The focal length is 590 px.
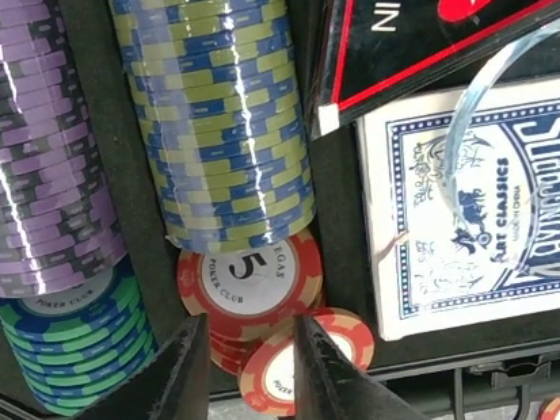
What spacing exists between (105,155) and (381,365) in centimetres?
9.9

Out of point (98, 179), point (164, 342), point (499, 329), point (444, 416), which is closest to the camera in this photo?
point (444, 416)

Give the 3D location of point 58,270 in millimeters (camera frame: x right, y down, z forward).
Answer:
(-54, 15, 139)

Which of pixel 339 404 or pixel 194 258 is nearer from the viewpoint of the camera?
pixel 339 404

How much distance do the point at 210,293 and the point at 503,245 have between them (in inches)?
3.05

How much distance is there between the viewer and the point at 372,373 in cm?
9.9

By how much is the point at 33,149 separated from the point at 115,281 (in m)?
0.04

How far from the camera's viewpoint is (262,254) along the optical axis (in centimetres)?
16.1

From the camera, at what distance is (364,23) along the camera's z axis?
0.13 m

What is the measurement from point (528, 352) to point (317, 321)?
0.07 metres

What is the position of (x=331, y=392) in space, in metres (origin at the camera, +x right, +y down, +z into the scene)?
(0.009, 0.032, 0.100)

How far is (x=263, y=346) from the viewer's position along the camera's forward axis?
153 millimetres

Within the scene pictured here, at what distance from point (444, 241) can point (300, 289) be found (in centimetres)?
3.9

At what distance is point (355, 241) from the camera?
15.9cm

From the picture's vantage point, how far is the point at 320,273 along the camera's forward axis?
0.521 ft

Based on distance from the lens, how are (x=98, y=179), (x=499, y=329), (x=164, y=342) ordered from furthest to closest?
(x=499, y=329) → (x=98, y=179) → (x=164, y=342)

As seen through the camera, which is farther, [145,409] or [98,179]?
[98,179]

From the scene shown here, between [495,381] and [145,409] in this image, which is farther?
[495,381]

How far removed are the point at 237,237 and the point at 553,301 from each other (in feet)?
0.30

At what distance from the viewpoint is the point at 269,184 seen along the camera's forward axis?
0.14 metres

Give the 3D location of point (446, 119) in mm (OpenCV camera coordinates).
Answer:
(39, -21, 143)

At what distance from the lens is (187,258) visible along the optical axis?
0.16 metres

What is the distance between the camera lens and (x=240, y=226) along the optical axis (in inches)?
5.38
